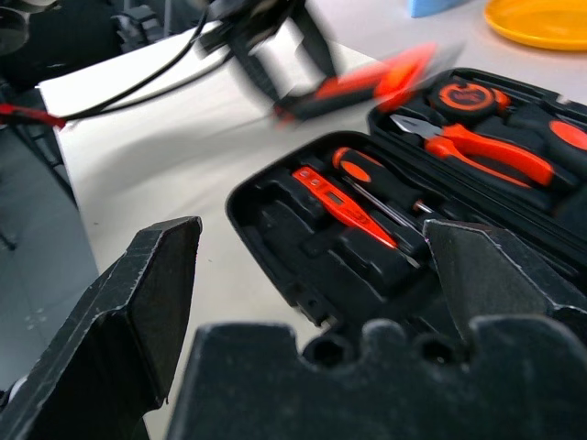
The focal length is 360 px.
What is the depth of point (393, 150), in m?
0.280
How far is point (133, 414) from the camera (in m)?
0.064
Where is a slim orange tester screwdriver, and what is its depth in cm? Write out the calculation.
Position in the image: (344, 207)
Edges: (337, 218), (353, 199)
Span in the image = √((353 − 337)² + (218 − 199)²) = 25 px
Physical span ≈ 1.8 cm
Distance = focal length × physical span / span in the image = 360 × 1.8 / 25 = 25.9 cm
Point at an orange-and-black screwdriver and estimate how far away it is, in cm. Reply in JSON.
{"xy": [375, 180], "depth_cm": 26.8}
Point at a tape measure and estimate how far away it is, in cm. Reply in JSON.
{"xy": [464, 97], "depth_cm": 31.2}
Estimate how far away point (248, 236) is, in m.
0.253
